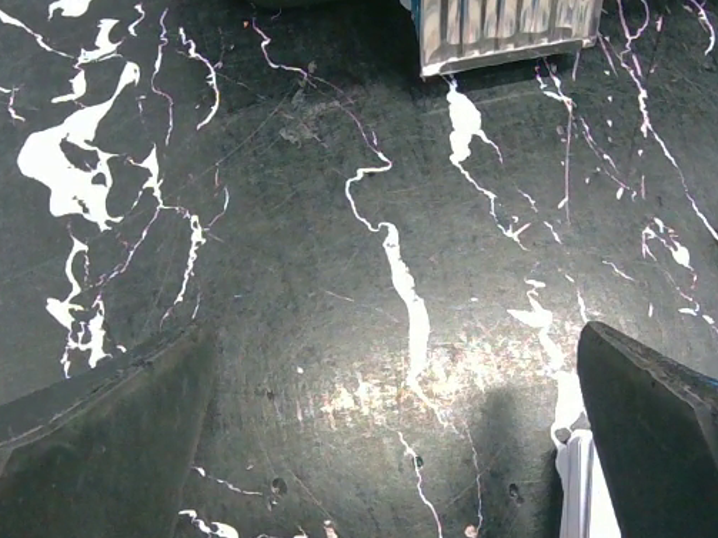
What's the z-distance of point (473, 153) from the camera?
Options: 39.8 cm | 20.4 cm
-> 20.4 cm
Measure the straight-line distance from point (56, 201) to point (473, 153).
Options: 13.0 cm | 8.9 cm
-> 13.0 cm
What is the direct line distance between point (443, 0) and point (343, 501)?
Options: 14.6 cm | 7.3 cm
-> 14.6 cm
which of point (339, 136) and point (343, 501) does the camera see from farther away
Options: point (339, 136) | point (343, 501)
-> point (339, 136)
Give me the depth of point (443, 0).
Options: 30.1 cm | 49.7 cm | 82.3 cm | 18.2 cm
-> 18.2 cm
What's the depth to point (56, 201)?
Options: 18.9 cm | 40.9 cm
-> 18.9 cm
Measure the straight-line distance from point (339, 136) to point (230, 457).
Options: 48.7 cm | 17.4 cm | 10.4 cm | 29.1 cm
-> 10.4 cm
